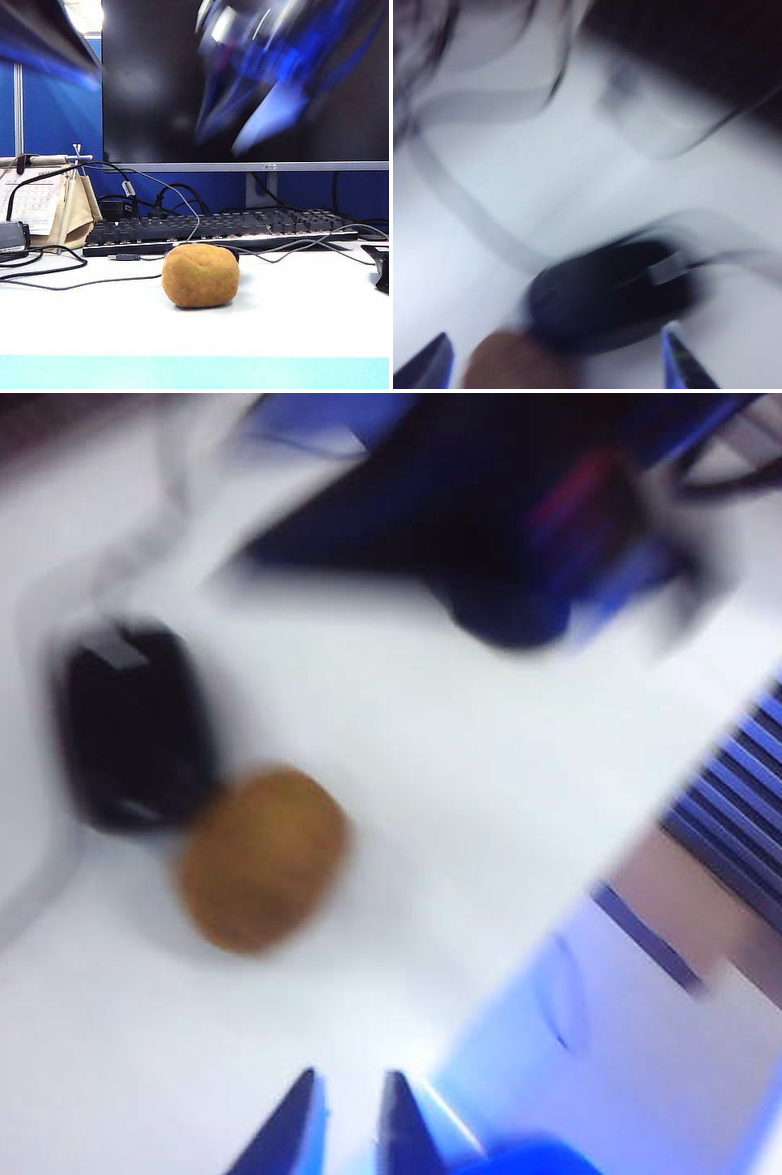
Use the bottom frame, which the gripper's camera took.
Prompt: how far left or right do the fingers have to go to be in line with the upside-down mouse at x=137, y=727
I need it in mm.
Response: 101 millimeters to the left

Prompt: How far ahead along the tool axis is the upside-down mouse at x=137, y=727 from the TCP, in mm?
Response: 189 millimeters

